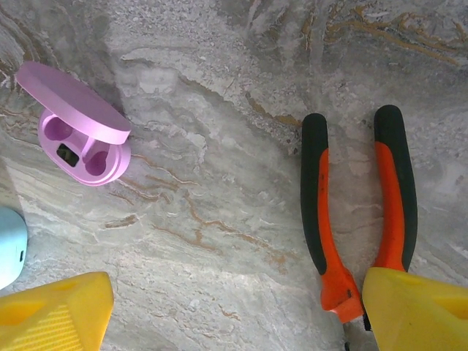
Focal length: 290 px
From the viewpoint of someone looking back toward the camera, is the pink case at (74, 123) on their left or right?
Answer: right
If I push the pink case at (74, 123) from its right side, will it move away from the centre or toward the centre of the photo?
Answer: away from the centre
